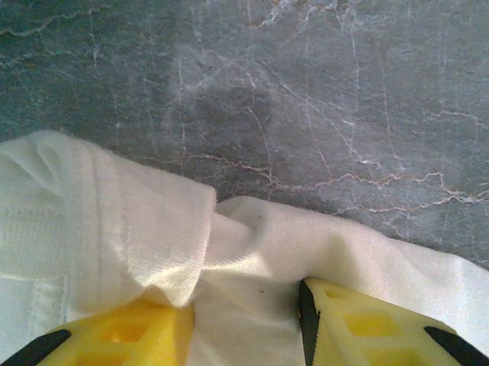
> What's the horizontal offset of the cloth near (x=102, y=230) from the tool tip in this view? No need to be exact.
Close to 3 cm left.
